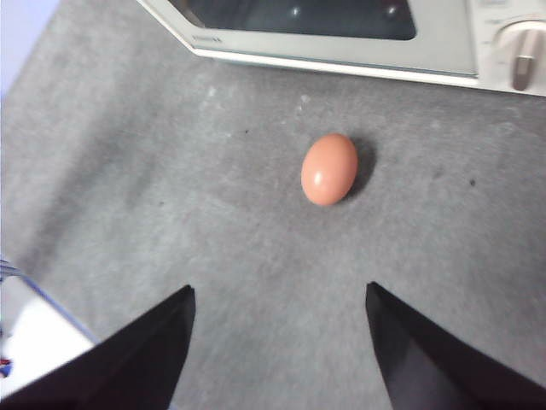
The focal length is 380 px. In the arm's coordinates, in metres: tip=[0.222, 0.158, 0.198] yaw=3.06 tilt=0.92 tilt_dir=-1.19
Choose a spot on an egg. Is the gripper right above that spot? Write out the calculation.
Egg: pixel (330, 162)
Where the gripper would land: (411, 340)
Offset right in the image ≈ -0.033 m
Offset up in the image ≈ 0.126 m
Image right, in the arm's axes = (cos(yaw), sin(yaw)) = (cos(3.06), sin(3.06)) = (-0.997, 0.082)
Image up, in the arm's axes = (-sin(yaw), cos(yaw)) = (-0.082, -0.997)
Move = offset right × image right + offset up × image up = -0.033 × (-0.997, 0.082) + 0.126 × (-0.082, -0.997) = (0.023, -0.128) m
Target = tip + move = (0.222, 0.158) + (0.023, -0.128) = (0.245, 0.030) m
Distance to move = √(0.023² + (-0.128)²) = 0.130 m
Lined up (within 0.02 m)? 0.130 ≥ 0.02, so no
